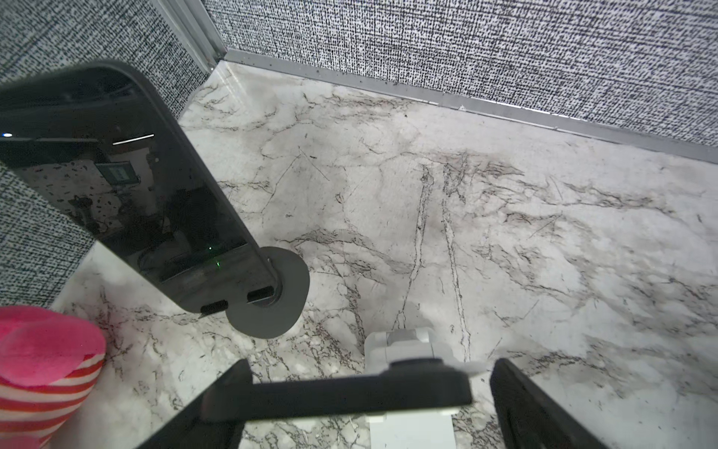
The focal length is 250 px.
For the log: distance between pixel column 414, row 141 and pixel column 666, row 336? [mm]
283 mm
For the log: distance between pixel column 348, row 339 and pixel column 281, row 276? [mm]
89 mm
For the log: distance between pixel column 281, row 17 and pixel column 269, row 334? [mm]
378 mm
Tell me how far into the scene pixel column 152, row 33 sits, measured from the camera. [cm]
34.8 cm
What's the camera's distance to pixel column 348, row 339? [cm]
23.0 cm
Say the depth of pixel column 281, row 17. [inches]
13.4 in
